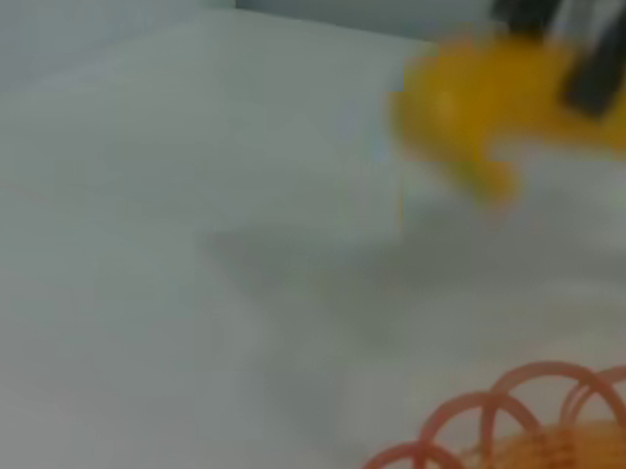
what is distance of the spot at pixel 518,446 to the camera The camera is 36.6 cm from the spot at pixel 518,446.
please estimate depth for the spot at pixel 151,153 Somewhere near 66.6 cm.
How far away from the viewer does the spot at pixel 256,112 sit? It's 74.3 cm away.
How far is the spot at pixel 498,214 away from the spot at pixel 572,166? Looks like 8.7 cm.
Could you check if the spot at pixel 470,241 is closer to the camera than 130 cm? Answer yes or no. yes
